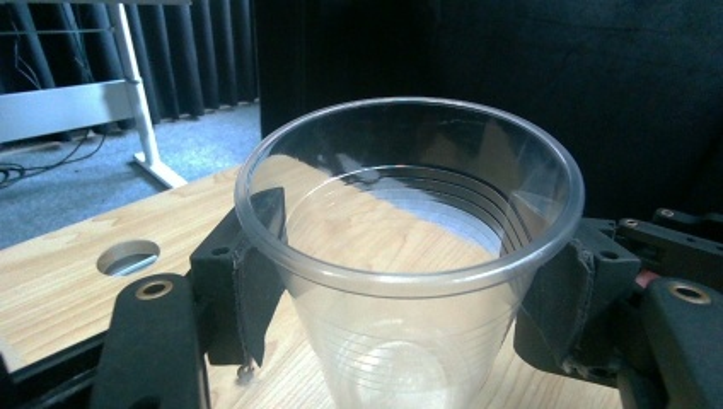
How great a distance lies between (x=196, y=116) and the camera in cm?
221.1

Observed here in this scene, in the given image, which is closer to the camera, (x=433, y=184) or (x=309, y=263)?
(x=309, y=263)

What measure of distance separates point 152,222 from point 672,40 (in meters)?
1.026

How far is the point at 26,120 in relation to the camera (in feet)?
4.217

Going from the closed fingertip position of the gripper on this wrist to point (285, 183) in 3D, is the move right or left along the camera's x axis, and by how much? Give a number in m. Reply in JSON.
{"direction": "left", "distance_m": 0.029}

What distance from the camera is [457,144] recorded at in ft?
0.360

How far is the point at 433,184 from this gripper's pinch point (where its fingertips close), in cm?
2.4

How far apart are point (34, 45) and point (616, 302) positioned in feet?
6.906

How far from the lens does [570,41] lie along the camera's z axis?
90.1cm

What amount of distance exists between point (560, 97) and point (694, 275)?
3.069ft

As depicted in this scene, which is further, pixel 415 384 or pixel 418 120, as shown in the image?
pixel 418 120

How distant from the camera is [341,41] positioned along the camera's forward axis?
1337 millimetres

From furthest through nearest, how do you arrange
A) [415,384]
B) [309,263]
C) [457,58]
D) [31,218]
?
[31,218]
[457,58]
[415,384]
[309,263]

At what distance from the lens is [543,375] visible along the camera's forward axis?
26.8 centimetres

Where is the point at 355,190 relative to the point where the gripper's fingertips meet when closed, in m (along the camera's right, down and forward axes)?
(-0.012, -0.013, 0.015)

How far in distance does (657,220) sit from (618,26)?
884mm

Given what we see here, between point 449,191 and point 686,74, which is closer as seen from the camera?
point 449,191

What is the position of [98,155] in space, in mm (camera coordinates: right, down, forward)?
(-1239, -231, 1728)

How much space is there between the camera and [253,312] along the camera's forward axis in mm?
79

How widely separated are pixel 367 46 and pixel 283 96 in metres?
0.352

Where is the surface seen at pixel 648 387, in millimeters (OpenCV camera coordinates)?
(48, 31, 61)

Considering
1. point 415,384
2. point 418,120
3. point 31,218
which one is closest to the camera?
point 415,384

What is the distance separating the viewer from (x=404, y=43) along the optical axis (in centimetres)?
119.6

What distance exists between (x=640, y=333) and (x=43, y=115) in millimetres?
1755

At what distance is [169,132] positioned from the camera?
79.17 inches

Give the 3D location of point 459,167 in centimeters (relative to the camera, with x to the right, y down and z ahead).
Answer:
(3.0, -1.1, 11.4)

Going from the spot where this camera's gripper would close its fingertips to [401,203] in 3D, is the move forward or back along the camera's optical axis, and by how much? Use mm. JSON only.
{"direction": "forward", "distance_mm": 23}
